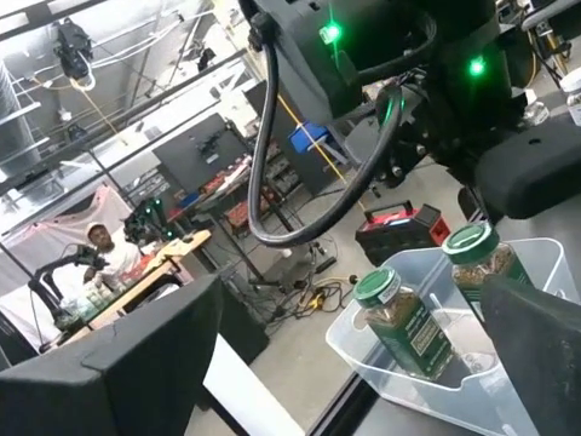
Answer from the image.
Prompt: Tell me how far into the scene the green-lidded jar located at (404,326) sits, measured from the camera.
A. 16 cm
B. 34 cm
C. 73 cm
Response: B.

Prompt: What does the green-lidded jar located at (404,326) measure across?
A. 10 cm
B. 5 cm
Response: B.

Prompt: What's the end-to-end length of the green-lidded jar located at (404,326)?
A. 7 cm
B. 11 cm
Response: B.

